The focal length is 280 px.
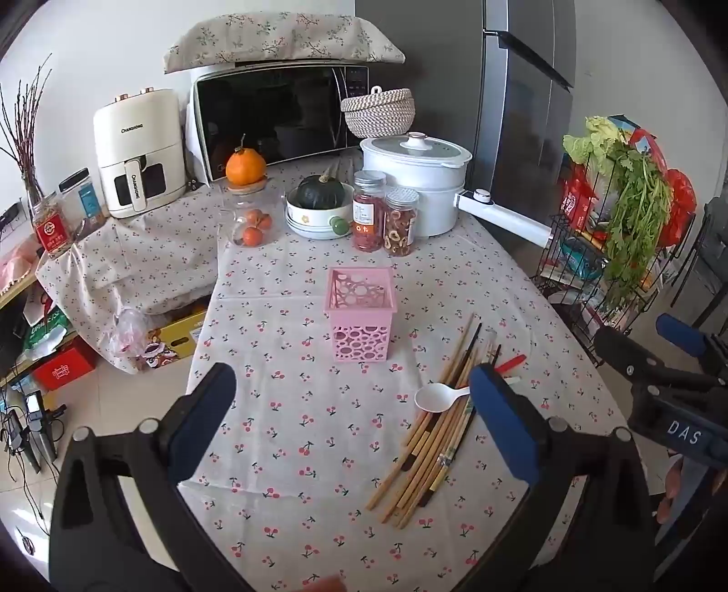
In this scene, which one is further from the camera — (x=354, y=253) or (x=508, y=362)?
(x=354, y=253)

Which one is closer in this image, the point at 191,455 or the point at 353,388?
the point at 191,455

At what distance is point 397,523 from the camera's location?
0.646 ft

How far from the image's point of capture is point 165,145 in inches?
19.01

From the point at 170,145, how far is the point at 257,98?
9.14 inches

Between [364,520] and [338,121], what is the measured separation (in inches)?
31.65

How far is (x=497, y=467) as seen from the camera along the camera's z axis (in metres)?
0.228

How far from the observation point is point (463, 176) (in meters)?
0.500

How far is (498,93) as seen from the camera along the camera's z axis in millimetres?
501

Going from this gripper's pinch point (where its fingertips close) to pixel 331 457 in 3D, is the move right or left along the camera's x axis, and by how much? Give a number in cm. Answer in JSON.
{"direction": "left", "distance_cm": 2.2}

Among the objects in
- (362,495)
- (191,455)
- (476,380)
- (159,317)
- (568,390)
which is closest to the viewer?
(191,455)

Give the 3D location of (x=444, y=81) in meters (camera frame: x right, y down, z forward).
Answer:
(0.261, -0.577, 0.603)

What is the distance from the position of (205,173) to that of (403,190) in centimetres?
43.7

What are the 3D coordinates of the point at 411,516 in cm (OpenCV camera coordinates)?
(5.9, 22.5, 20.1)

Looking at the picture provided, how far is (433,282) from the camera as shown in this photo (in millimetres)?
472

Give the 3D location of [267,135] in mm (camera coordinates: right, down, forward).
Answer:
(-199, -355, 571)

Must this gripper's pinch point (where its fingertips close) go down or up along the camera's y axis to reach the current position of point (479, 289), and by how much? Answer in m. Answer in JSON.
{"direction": "up", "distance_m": 0.029}

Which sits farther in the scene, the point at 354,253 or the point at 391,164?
the point at 354,253

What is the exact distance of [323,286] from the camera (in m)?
0.463

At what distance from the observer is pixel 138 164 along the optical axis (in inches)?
16.22

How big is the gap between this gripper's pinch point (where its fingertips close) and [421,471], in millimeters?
200

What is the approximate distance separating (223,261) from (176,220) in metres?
0.206

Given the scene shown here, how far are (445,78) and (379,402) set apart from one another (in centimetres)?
80.7

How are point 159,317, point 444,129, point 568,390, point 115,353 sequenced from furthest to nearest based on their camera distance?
point 444,129 > point 159,317 > point 115,353 > point 568,390

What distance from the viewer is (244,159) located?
46.0 centimetres

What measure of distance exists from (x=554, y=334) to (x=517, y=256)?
0.769 meters

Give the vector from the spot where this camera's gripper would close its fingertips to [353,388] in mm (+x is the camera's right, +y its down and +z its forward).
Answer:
(3, 89, 195)
